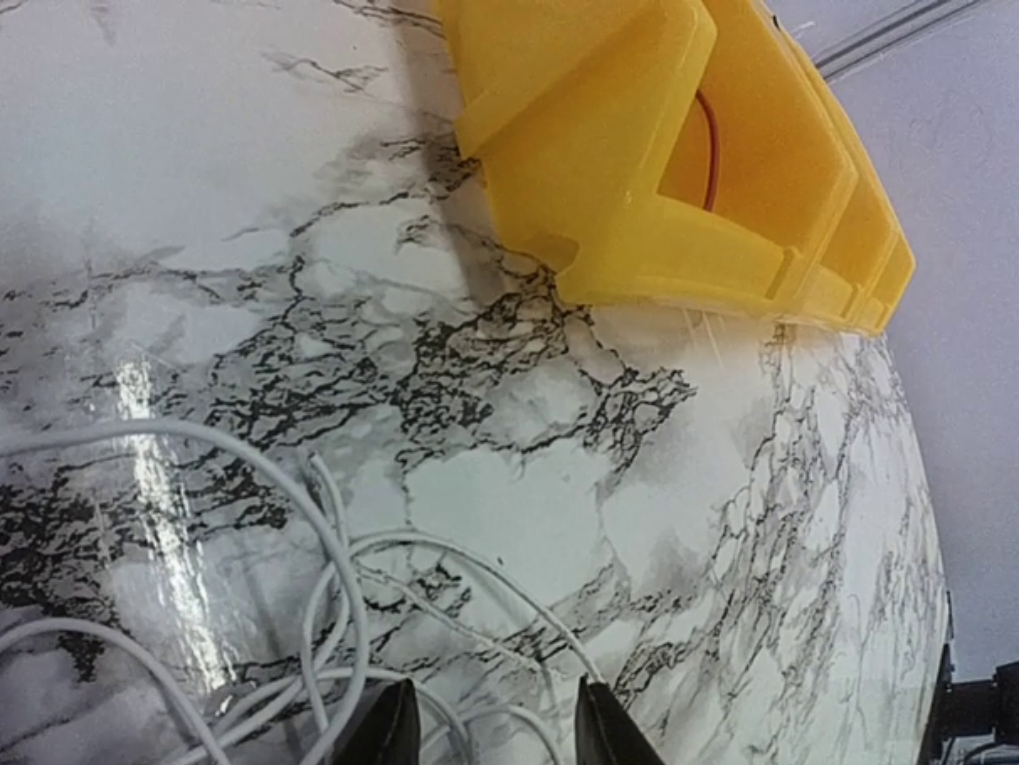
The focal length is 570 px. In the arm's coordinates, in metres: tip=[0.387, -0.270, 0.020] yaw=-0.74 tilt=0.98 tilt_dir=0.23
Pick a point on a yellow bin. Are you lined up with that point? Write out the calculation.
Yellow bin: pixel (633, 138)
Where the gripper would land if it went straight down: (450, 700)
Gap right in the picture ~ 0.005 m
Gap up in the picture ~ 0.104 m
Picture right, in the arm's axes = (cos(yaw), sin(yaw)) = (cos(-0.74), sin(-0.74)) = (0.738, -0.674)
Picture up, in the arm's axes = (-sin(yaw), cos(yaw)) = (0.674, 0.738)
Move = gap right * picture right + gap up * picture up = 0.005 * (0.738, -0.674) + 0.104 * (0.674, 0.738) = (0.074, 0.073) m
Goal = tip + move = (0.387, -0.270) + (0.074, 0.073) = (0.461, -0.197) m
Distance to move = sqrt(0.074**2 + 0.073**2) = 0.104 m
Lined up (within 0.02 m)? 0.104 >= 0.02, so no
